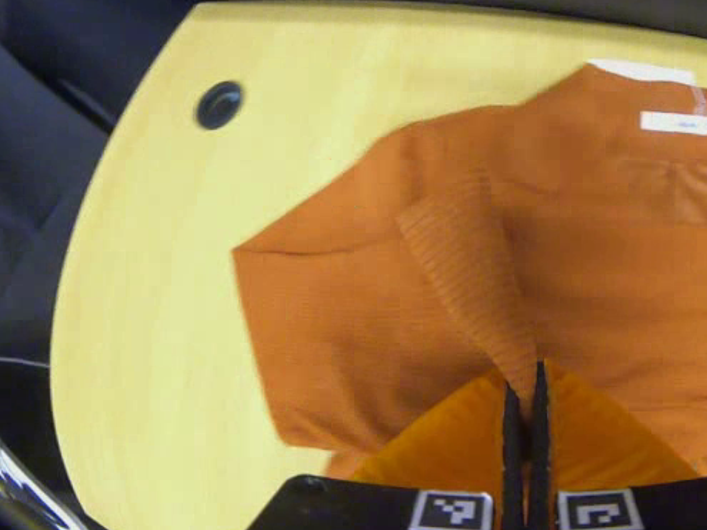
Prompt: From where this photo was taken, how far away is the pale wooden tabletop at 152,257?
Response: 395 mm

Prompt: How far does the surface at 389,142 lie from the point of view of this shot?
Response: 311 mm

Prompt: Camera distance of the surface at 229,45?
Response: 424 mm

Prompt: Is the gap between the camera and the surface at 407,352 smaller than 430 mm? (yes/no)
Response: yes

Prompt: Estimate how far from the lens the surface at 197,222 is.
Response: 380 mm

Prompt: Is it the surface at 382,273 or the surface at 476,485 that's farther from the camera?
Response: the surface at 382,273

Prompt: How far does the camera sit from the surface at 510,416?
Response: 117 mm

